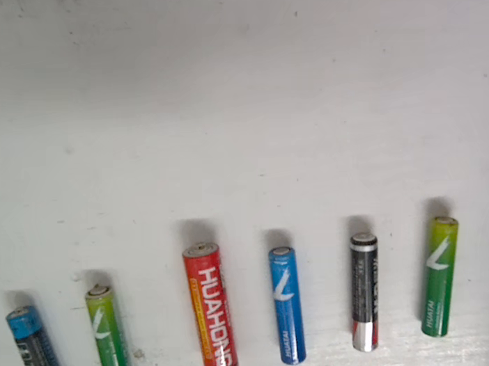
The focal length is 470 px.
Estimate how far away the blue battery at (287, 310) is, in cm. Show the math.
True size ≈ 4.5 cm
Opposite edges: (280, 246), (294, 364)
Size in pixels = √((294 - 280)² + (364 - 246)²) = 119 px
Distance = focal length · true size / size in pixels = 470 · 4.5 / 119 = 17.8 cm
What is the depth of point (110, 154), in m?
0.17
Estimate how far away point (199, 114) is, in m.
0.16
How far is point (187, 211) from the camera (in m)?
0.17
